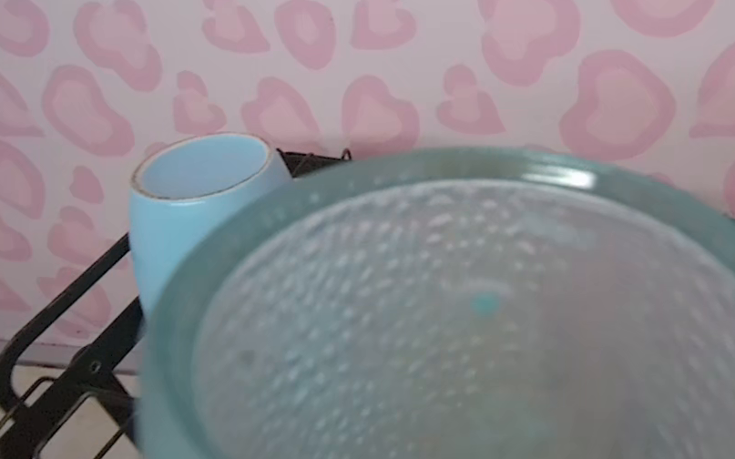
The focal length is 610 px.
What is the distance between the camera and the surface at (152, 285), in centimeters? 26.9 centimetres.
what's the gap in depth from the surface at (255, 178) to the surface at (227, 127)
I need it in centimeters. 20.7 centimetres.
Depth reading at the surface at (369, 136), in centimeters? 43.1 centimetres.
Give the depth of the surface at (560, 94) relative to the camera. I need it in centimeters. 36.6 centimetres.
